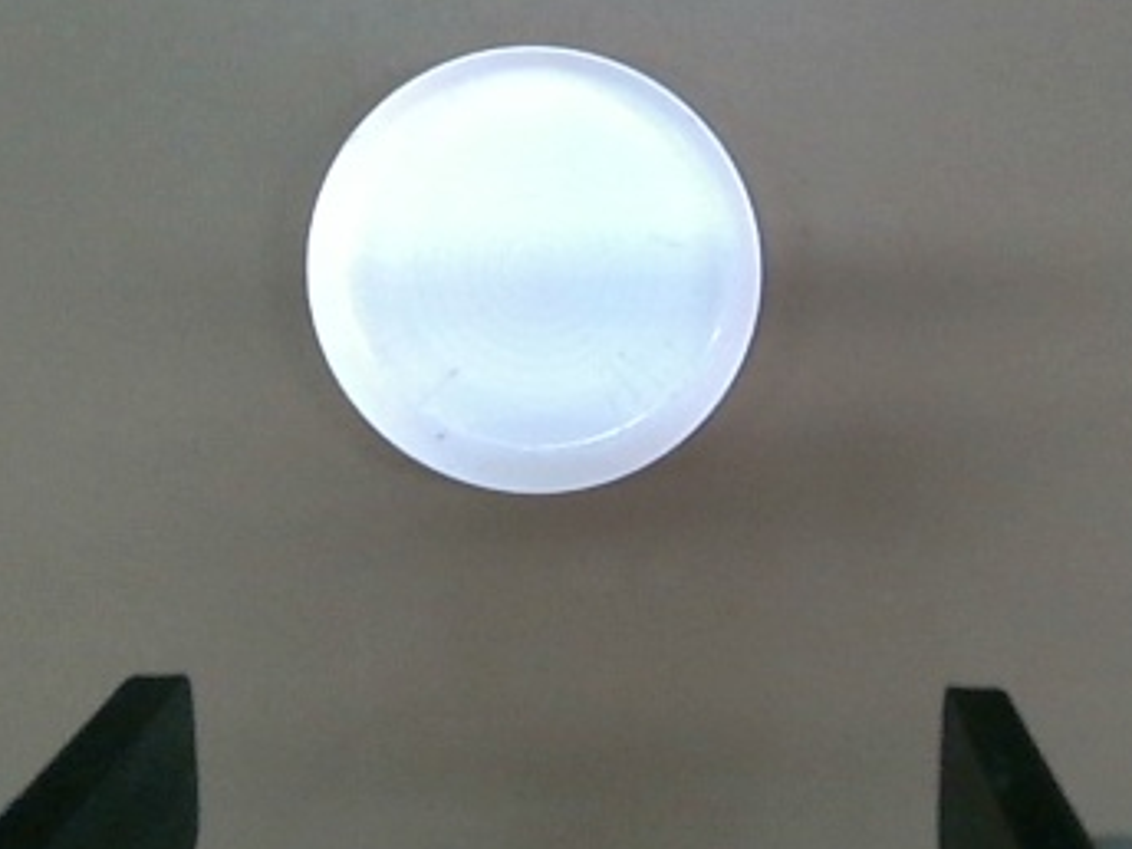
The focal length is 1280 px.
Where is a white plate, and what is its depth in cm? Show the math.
Pixel: (534, 271)
Edges: (375, 111), (692, 427)
Span in pixels = √((692 − 375)² + (427 − 111)²) = 448 px
Physical span ≈ 18.3 cm
Depth = focal length × physical span / span in pixels = 1280 × 18.3 / 448 = 52.3 cm
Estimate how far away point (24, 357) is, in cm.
53.3
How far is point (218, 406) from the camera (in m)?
0.539
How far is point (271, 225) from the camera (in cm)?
53.0
